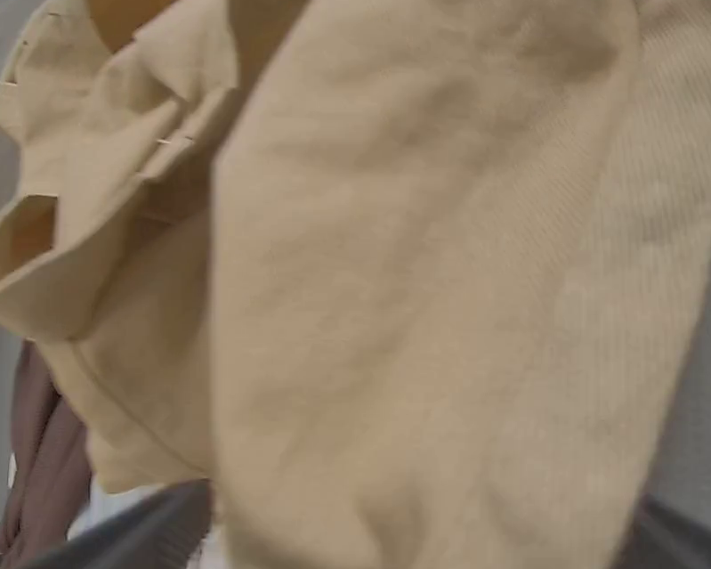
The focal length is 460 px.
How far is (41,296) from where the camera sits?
9.1 cm

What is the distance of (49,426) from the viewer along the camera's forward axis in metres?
0.242

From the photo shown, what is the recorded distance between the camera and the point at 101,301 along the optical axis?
0.339 feet

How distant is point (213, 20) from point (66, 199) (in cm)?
6.4

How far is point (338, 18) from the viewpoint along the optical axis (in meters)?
0.070

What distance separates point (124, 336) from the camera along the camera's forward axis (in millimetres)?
106

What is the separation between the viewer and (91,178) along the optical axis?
0.115m

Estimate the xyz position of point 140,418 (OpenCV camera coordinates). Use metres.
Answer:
(-0.056, 0.035, 0.112)

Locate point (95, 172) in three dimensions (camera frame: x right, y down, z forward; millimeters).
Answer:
(-72, -30, 116)

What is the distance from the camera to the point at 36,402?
0.859ft

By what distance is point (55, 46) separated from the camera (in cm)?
14.6

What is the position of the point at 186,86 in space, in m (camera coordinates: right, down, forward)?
(-0.044, -0.050, 0.109)

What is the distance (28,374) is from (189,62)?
14.67 inches

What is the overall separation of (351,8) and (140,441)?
0.377ft

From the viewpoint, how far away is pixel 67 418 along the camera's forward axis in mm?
222
